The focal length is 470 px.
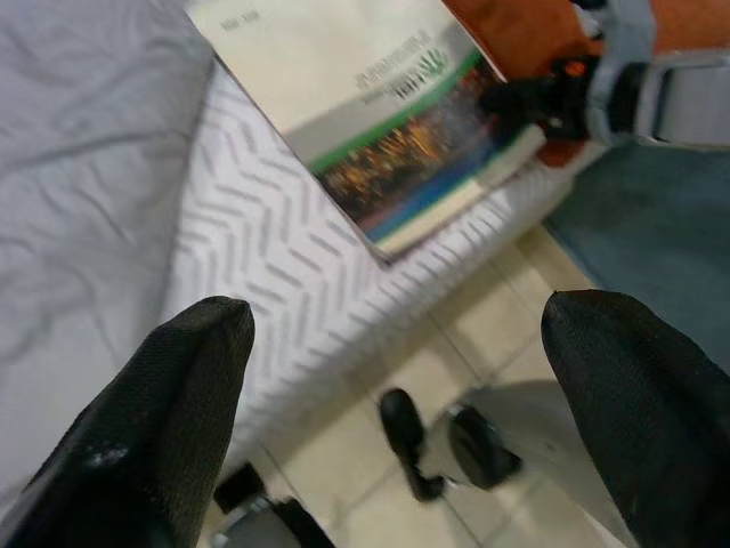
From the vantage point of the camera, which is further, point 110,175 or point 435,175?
point 435,175

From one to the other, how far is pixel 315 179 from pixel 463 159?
0.139 meters

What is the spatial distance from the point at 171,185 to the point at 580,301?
291 mm

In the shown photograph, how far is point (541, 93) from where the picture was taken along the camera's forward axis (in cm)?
34.2

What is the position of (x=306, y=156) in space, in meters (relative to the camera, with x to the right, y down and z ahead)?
(-0.049, -0.095, 0.368)

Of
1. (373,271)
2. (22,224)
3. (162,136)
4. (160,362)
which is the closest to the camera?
(160,362)

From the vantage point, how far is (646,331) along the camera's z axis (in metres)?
0.074

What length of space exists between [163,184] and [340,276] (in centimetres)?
14.1

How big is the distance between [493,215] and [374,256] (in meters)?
0.128

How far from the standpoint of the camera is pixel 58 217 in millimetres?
265

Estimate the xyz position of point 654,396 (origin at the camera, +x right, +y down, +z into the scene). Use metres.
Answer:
(0.042, 0.018, 0.066)

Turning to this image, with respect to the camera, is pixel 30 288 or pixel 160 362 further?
pixel 30 288

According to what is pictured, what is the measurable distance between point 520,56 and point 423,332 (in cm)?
54.5

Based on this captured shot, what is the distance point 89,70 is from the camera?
1.054ft

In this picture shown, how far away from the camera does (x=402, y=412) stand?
0.772m

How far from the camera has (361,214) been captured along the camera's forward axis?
36.7 cm

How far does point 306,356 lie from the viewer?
341 millimetres

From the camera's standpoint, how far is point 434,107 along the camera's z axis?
41.6 cm

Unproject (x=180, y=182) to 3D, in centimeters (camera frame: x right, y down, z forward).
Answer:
(-13.1, -6.6, 32.0)

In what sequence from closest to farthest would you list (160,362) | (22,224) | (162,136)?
1. (160,362)
2. (22,224)
3. (162,136)

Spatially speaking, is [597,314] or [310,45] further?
[310,45]

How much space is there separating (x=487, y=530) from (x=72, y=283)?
2.494 feet

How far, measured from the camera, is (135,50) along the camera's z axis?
333mm
